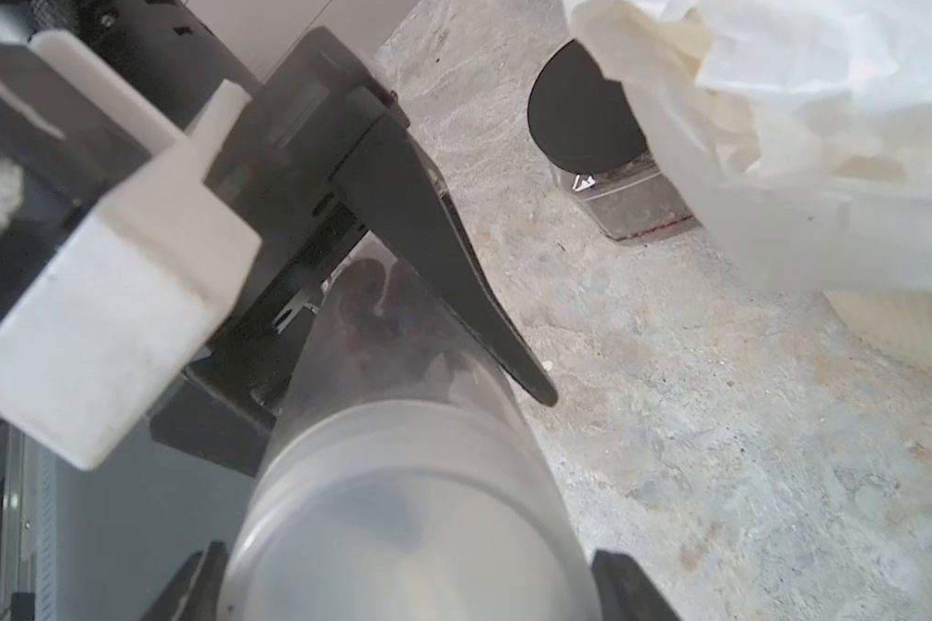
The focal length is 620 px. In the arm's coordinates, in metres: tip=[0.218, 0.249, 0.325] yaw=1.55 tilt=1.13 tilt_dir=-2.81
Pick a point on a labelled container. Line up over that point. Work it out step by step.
Labelled container: pixel (407, 607)
Where the gripper would land: (411, 583)
Offset right in the picture ≈ 0.006 m
Offset up in the picture ≈ -0.004 m
Picture right, in the arm's axes = (cos(yaw), sin(yaw)) = (cos(1.55), sin(1.55)) = (0.021, 1.000)
Picture up, in the arm's axes = (-sin(yaw), cos(yaw)) = (-1.000, 0.021)
Move = offset right × picture right + offset up × picture up = 0.006 × (0.021, 1.000) + (-0.004) × (-1.000, 0.021) = (0.004, 0.006) m
Goal = tip + move = (0.218, 0.249) + (0.004, 0.006) = (0.222, 0.255) m
Length of the move = √(0.004² + 0.006²) = 0.007 m
Lined up before moving (within 0.02 m)? 0.007 < 0.02, so yes
